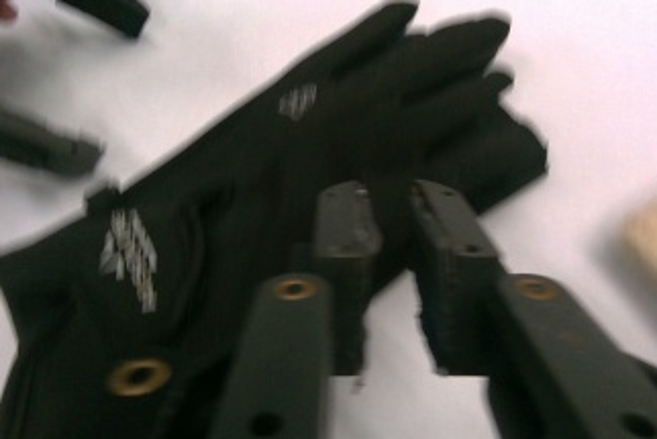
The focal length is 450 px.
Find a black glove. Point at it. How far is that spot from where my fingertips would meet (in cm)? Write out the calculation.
Where the fingertips would meet: pixel (383, 219), depth ≈ 11.2 cm
Black glove: pixel (382, 115), depth ≈ 18.3 cm
Ahead = object depth − fingertip depth = 18.3 − 11.2 = 7.1 cm
Right of the fingertips ≈ 0.5 cm
Down from the fingertips ≈ -3.9 cm
Total distance = √(ahead² + right² + down²) = √(7.1² + 0.5² + (-3.9)²) = 8.1 cm
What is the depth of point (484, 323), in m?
0.07
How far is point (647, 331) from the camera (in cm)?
14.6
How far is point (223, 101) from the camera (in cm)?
21.3
